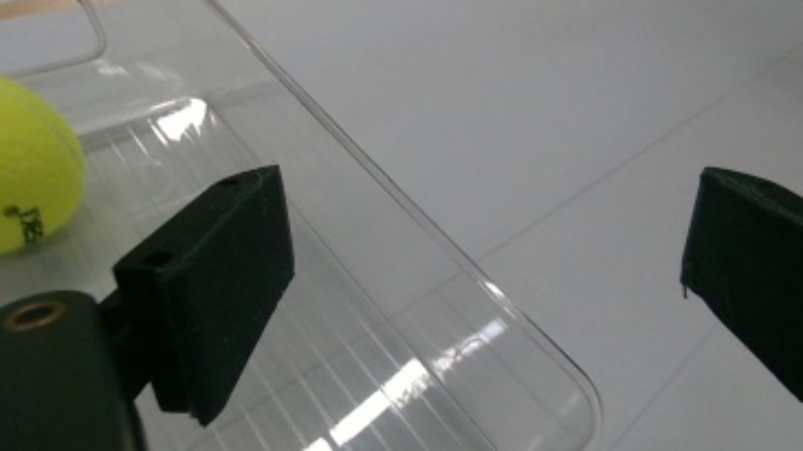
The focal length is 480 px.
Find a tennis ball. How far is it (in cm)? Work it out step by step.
Location: (38, 159)
Edge pixels: (38, 95), (38, 240)
Size in the image = 240 - 95 = 145 px
Physical size ≈ 5.3 cm
Distance from the camera = focal length × physical size / size in the image = 480 × 5.3 / 145 = 17.5 cm
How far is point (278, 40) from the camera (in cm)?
30.8
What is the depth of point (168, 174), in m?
0.22
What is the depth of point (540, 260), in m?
0.22
